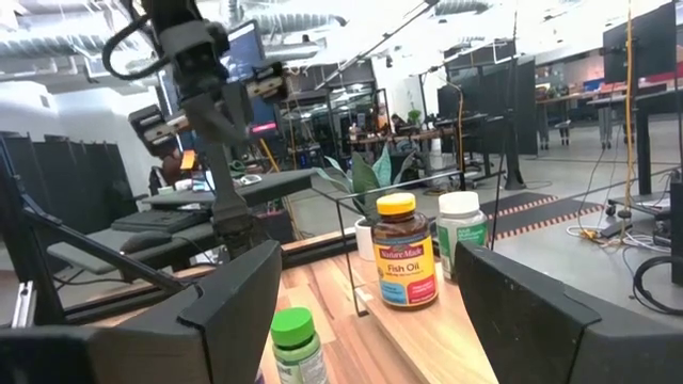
Horizontally speaking, is the white cap at (459, 203) right of the tool tip?
(1) Yes
(2) No
Answer: 1
How far should the end effector advance along its axis to be level with the white cap at (459, 203)?
(1) 173mm
(2) 318mm
Answer: 2
